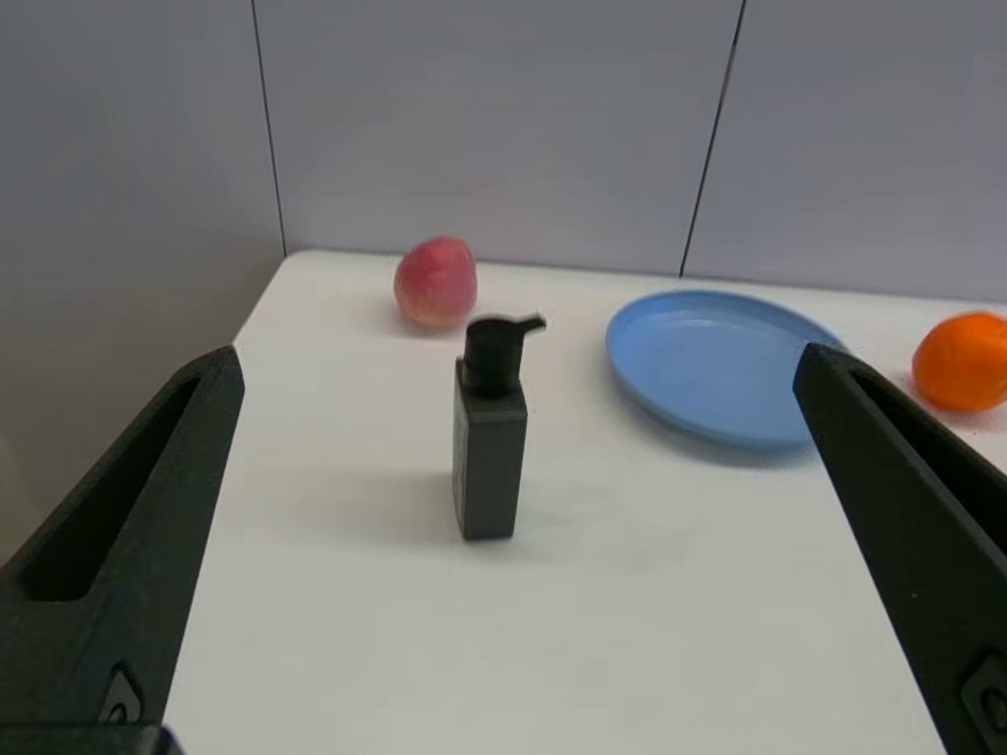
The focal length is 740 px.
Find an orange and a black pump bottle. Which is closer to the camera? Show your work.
Orange: pixel (977, 352), depth ≈ 53.8 cm
Black pump bottle: pixel (490, 413), depth ≈ 40.1 cm
Comparison: 40.1 < 53.8
Answer: black pump bottle
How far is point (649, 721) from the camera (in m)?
0.370
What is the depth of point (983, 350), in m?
0.536
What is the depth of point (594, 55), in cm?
61.1
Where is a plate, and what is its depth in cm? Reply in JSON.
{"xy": [704, 347], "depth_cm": 62.8}
